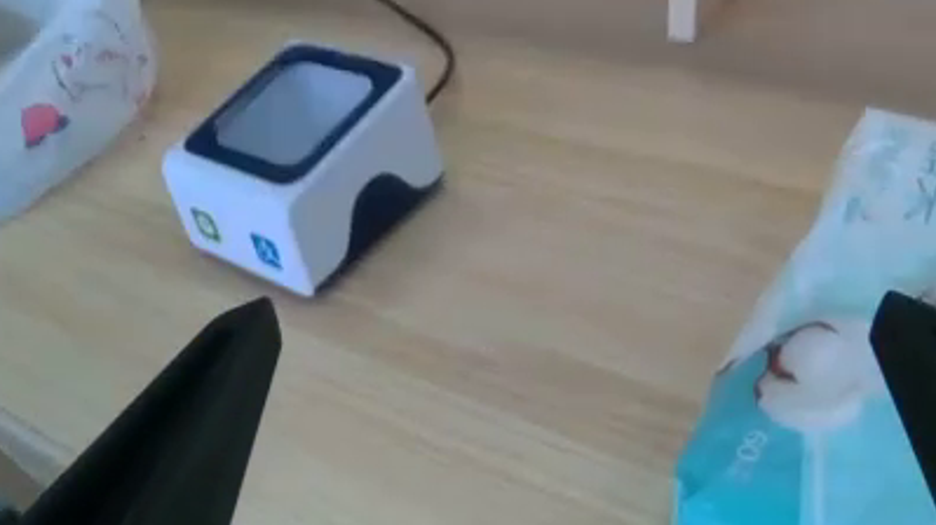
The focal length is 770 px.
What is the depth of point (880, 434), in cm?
21.6
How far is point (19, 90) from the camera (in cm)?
47.4
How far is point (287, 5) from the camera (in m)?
0.604
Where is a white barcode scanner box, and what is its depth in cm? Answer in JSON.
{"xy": [306, 167], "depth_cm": 35.1}
